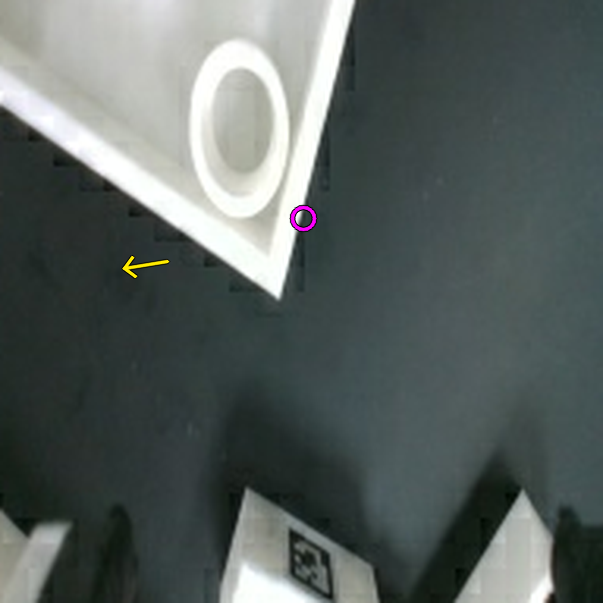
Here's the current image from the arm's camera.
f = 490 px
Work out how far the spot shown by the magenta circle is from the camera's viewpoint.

It's 0.199 m away.

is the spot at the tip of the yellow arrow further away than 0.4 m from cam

Nope.

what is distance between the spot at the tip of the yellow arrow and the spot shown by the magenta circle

roughly 0.071 m

